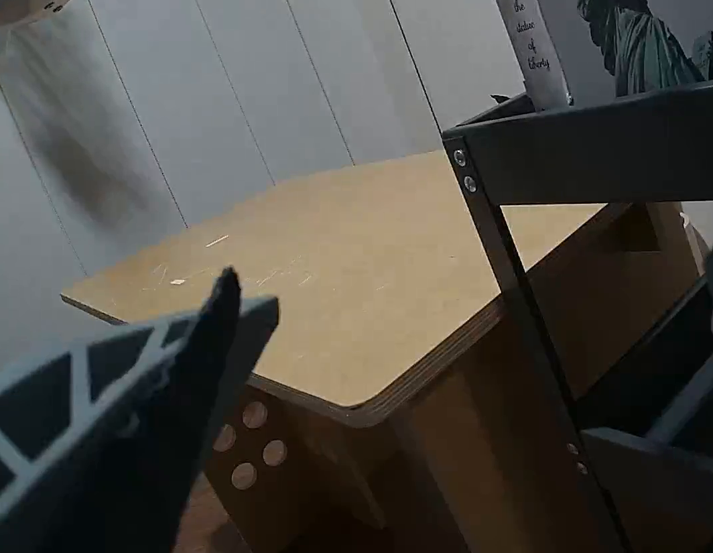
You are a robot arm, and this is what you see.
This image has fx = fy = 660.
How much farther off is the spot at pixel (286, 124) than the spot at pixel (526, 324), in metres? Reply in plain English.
The distance from the camera to the spot at pixel (286, 124) minus the distance to the spot at pixel (526, 324) comes out to 2.35 metres.
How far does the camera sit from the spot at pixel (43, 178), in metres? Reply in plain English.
The camera sees the spot at pixel (43, 178) at a depth of 2.36 metres.
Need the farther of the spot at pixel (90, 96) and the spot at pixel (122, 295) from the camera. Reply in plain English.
Of the spot at pixel (90, 96) and the spot at pixel (122, 295), the one with the larger depth is the spot at pixel (90, 96).
